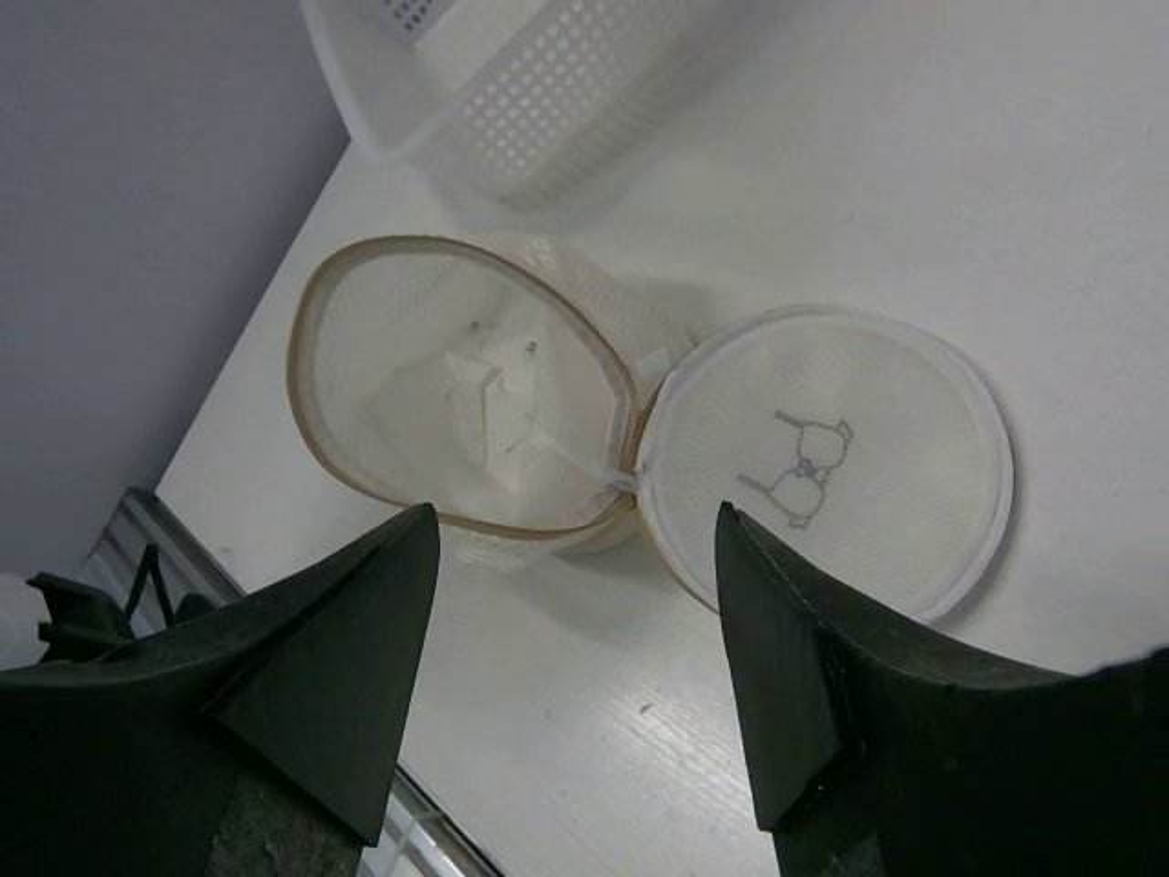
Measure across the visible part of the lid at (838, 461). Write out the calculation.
Real size ≈ 16.0 cm
Edge pixels: (640, 449), (1012, 472)
Size in pixels = √((1012 - 640)² + (472 - 449)²) = 373 px
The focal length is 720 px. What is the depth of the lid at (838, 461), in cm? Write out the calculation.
Distance from the camera = focal length · real size / size in pixels = 720 · 16.0 / 373 = 30.9 cm
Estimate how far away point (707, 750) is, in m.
0.332
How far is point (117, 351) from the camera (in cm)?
65.5
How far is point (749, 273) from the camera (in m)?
0.410
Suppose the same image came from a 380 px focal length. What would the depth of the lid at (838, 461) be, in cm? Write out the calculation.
Distance from the camera = focal length · real size / size in pixels = 380 · 16.0 / 373 = 16.3 cm
